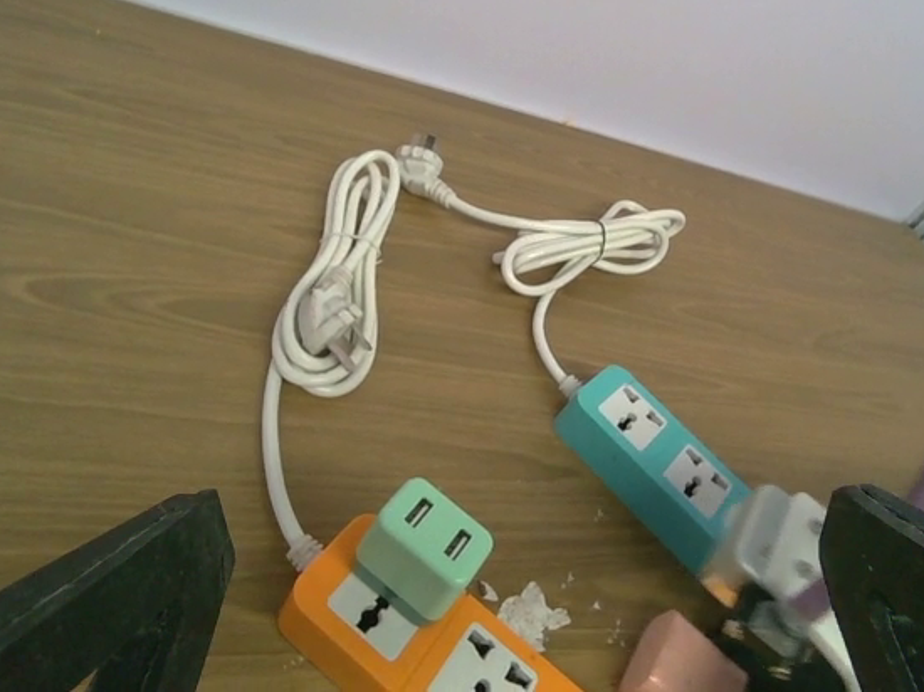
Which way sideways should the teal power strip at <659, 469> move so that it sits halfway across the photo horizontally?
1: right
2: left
2
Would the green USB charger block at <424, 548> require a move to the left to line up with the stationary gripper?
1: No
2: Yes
1
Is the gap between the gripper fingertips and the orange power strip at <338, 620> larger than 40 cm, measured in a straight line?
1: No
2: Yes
1
